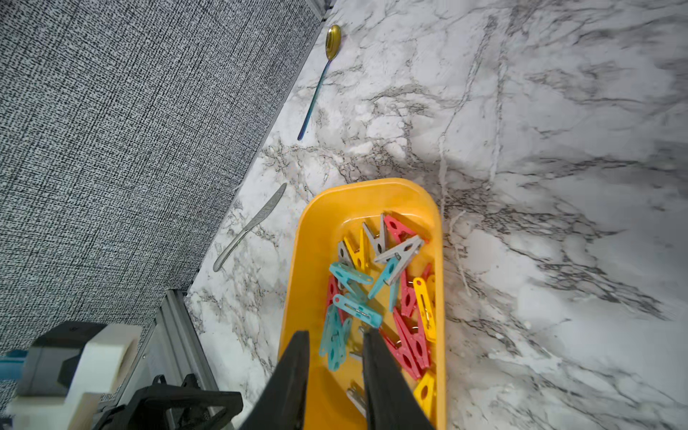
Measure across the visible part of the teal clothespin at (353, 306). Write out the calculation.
Real size ≈ 5.9 cm
Endpoints: (334, 296), (381, 322)
Apparent size = √((381 - 334)² + (322 - 296)²) = 54 px
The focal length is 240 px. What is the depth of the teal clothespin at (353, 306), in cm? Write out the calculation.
Depth = focal length × real size / apparent size = 240 × 5.9 / 54 = 26.2 cm
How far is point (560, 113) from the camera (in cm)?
22.6
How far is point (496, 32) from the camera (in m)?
0.28
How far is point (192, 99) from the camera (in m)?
0.48
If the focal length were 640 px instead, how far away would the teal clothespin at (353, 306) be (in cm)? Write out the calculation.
Depth = focal length × real size / apparent size = 640 × 5.9 / 54 = 69.9 cm
